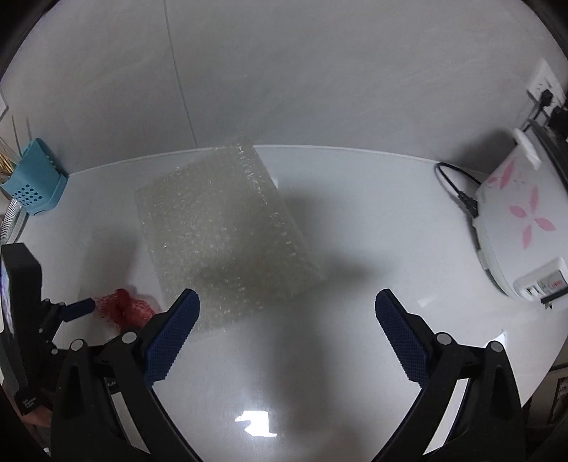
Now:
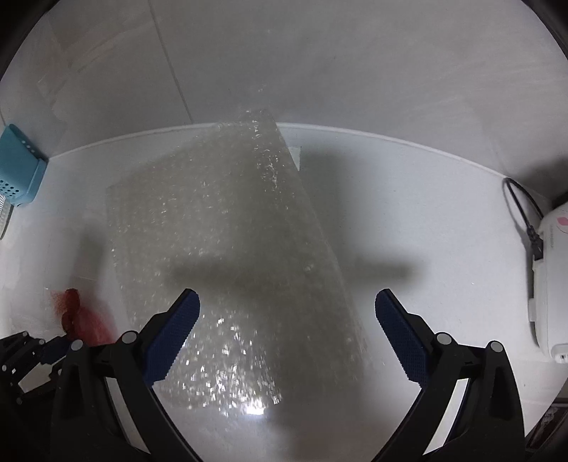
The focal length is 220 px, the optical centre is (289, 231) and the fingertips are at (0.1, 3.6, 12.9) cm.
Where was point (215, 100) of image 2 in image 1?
[213, 131]
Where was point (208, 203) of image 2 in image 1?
[213, 209]
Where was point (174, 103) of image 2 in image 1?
[184, 130]
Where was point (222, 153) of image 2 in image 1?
[219, 168]
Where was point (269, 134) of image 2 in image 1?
[249, 154]
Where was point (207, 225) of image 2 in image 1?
[214, 229]
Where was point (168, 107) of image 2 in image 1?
[179, 133]
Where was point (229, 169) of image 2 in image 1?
[226, 182]
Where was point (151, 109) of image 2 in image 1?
[168, 136]
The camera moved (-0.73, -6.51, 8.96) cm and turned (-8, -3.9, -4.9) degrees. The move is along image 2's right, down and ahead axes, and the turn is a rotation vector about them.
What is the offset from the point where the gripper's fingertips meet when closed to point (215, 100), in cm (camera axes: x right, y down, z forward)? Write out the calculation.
Same point in image 1: (213, 131)
Lens distortion: large, but it has little effect on this depth
Corrected for the turn = (213, 131) rotated by (8, 3.9, 4.9) degrees = (235, 88)
Parallax in x = 235 − 215 = 20 px
Pixels from centre = 235 − 289 = -54 px
Depth = (focal length × move right − pixels from centre × move ahead) ÷ parallax = (220 × (-0.73) − (-54) × 8.96) ÷ 20 = (-160.6 − (-483.84)) ÷ 20 = 323.24 ÷ 20 = 16.2 cm
Right of the camera ≈ -6.5 cm
Down from the camera ≈ -11.7 cm
Offset = (right, down, depth) − fingertips = (-6.5, -11.7, 16.2) − (0.1, 3.6, 12.9) = (-6.6, -15.3, 3.3) cm
Between the fingers? no
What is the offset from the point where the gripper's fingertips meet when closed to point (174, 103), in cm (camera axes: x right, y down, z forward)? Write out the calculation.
Same point in image 1: (184, 130)
Lens distortion: too large to triangulate
Estimated depth ≈ 15.3 cm
Right of the camera ≈ -10.4 cm
Down from the camera ≈ -11.6 cm
Offset = (right, down, depth) − fingertips = (-10.4, -11.6, 15.3) − (0.1, 3.6, 12.9) = (-10.5, -15.2, 2.4) cm
Between the fingers? no
